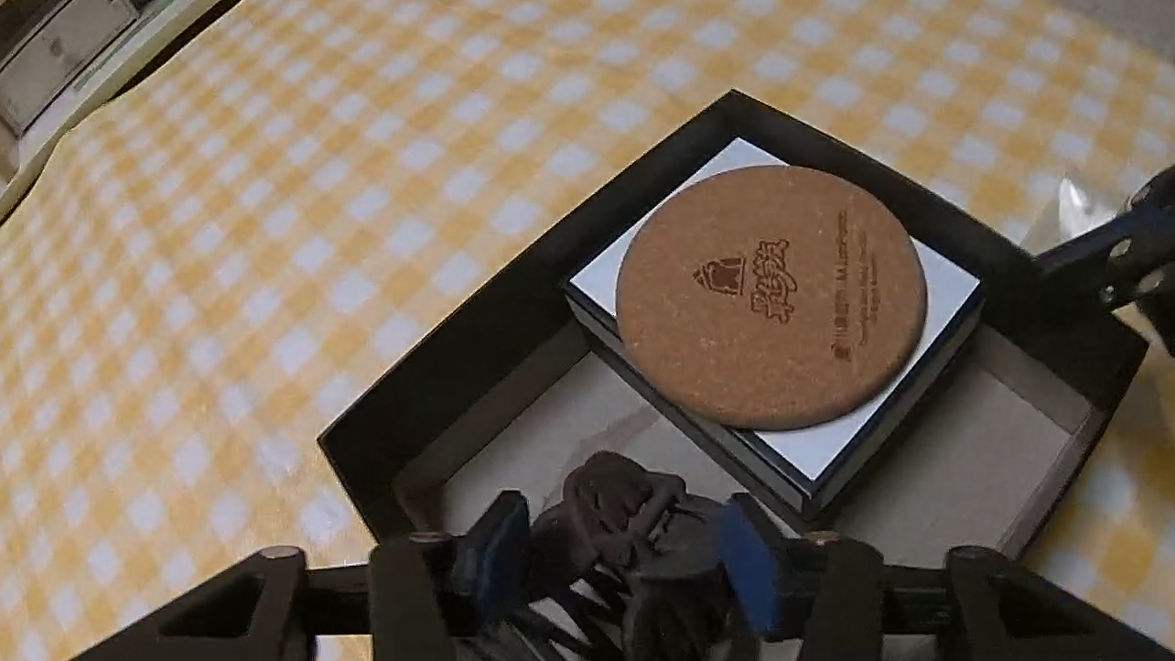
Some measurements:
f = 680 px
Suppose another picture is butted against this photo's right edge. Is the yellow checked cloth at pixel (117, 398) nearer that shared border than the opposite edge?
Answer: no
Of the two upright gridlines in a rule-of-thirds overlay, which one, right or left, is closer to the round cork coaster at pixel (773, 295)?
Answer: right
